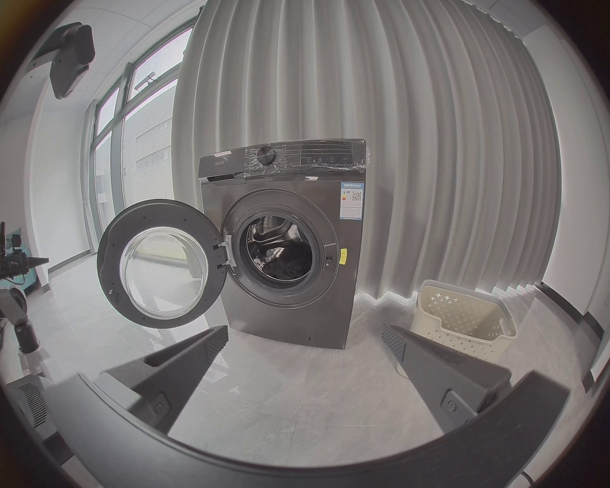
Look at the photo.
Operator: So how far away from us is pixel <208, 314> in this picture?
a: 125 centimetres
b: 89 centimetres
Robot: b: 89 centimetres
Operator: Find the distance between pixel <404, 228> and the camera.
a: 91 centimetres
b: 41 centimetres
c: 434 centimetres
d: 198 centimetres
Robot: a: 91 centimetres
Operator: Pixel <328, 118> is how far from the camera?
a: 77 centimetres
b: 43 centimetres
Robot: a: 77 centimetres
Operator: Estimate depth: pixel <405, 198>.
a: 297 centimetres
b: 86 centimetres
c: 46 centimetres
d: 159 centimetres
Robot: b: 86 centimetres
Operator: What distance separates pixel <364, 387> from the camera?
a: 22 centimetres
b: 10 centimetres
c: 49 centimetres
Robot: c: 49 centimetres
